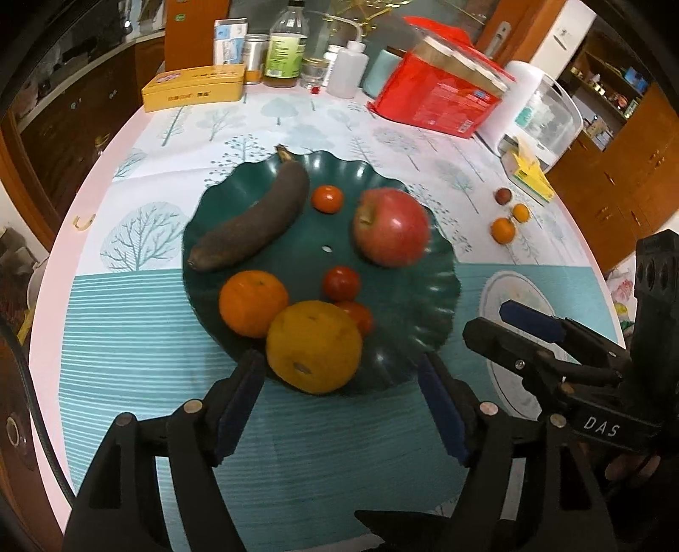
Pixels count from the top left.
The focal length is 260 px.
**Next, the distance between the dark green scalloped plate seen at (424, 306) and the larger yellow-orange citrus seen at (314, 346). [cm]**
12.5 centimetres

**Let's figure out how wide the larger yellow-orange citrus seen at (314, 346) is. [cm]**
5.3 centimetres

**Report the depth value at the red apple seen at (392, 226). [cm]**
18.9 centimetres

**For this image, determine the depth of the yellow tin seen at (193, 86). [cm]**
27.9 centimetres

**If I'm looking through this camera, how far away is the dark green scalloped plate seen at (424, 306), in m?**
0.217 metres

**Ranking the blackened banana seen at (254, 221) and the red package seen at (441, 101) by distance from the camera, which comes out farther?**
the red package

